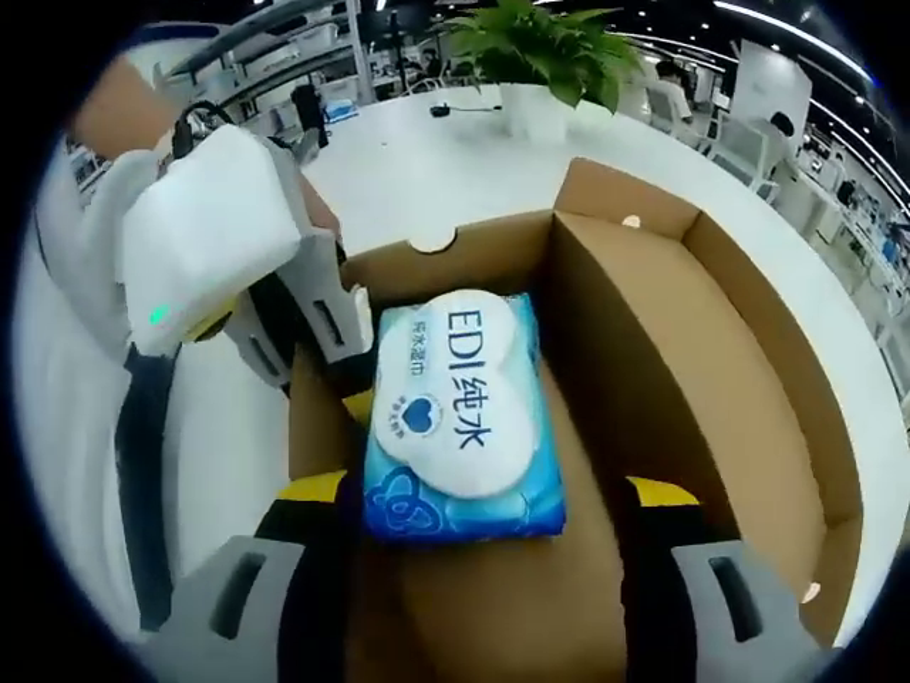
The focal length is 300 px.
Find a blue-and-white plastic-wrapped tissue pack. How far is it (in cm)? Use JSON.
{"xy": [462, 468], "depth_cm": 11.8}
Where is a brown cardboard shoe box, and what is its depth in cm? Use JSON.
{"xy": [684, 376], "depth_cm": 10.2}
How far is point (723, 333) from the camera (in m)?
0.14
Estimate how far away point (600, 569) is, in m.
0.13
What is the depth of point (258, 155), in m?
0.06
